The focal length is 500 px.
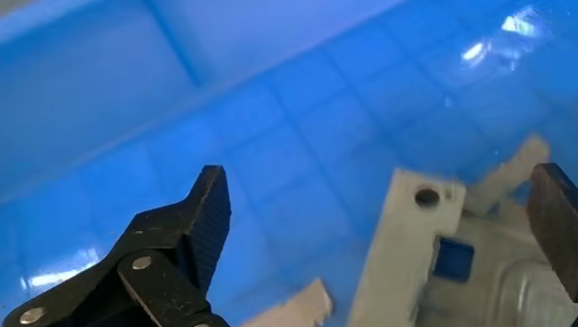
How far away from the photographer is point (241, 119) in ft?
0.93

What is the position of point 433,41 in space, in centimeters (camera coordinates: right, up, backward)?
(8.4, 7.0, -27.7)

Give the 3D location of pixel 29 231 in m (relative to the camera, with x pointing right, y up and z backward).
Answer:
(-0.137, -0.036, -0.281)

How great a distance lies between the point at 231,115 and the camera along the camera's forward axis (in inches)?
11.28

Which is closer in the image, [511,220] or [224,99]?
[511,220]

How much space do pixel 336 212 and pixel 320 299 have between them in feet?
0.14

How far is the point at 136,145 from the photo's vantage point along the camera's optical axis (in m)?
0.29

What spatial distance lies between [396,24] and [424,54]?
0.03 metres

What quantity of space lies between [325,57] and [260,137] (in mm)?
63

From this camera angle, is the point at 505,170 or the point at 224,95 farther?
the point at 224,95

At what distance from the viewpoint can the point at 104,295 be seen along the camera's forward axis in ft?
0.37

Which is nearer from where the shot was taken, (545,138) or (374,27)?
(545,138)

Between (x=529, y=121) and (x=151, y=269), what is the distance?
0.20 meters

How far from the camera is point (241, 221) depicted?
0.817 feet

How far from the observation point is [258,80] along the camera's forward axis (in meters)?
0.29

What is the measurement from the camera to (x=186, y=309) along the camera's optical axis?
98 millimetres

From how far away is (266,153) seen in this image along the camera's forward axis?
0.874 ft

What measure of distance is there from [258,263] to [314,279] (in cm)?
2.8

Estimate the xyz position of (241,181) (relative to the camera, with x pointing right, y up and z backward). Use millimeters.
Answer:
(-24, -9, -261)

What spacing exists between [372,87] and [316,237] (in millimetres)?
92

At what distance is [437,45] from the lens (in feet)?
0.90
